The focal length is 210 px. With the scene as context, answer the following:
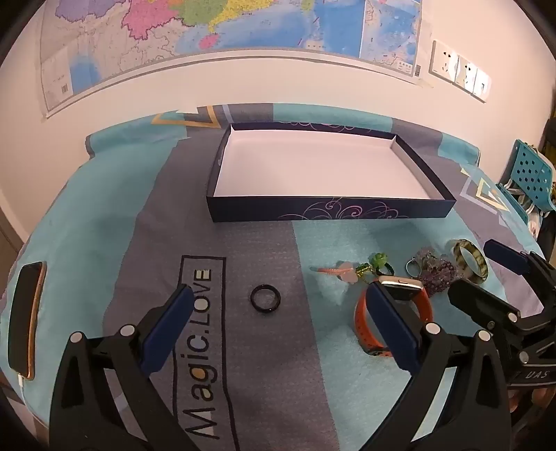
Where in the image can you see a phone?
(25,318)

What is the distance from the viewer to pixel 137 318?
5.06 inches

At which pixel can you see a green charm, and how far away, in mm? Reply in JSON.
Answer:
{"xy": [378, 260], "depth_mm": 172}

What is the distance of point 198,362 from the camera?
0.374 feet

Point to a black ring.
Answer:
[265,299]

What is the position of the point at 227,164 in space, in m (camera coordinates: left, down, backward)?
(0.069, -0.079, -0.271)

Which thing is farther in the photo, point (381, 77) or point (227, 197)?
point (381, 77)

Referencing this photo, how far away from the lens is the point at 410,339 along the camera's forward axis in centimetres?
6.2

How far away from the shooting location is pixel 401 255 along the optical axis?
0.608 ft

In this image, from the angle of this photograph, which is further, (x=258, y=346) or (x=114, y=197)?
(x=114, y=197)

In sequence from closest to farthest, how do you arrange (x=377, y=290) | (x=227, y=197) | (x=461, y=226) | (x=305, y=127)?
(x=377, y=290) → (x=227, y=197) → (x=461, y=226) → (x=305, y=127)

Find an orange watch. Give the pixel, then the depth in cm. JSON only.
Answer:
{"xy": [363, 321], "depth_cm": 13.2}

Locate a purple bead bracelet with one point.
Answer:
(439,273)

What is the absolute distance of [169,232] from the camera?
19.0 cm

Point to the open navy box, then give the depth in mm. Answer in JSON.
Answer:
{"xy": [330, 207], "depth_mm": 199}

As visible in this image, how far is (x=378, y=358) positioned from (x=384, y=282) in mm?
58

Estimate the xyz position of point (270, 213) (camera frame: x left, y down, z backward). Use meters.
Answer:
(0.009, -0.010, -0.201)

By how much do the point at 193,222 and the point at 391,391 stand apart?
0.228m

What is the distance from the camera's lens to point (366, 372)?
0.114 m

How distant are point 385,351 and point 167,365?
0.503 feet

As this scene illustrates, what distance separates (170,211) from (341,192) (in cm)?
19.4

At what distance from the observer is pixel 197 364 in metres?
0.113

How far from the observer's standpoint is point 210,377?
0.108 meters
